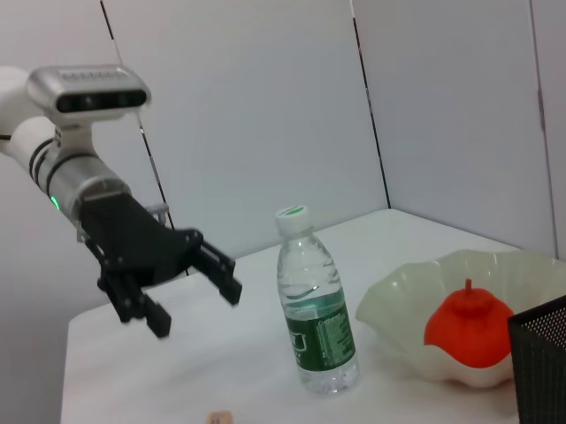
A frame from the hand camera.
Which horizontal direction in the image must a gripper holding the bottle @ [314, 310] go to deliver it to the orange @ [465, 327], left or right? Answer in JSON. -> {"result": "right"}
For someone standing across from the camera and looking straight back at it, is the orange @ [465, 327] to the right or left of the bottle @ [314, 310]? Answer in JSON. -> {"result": "left"}
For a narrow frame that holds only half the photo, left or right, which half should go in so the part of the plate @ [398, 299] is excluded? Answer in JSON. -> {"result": "left"}
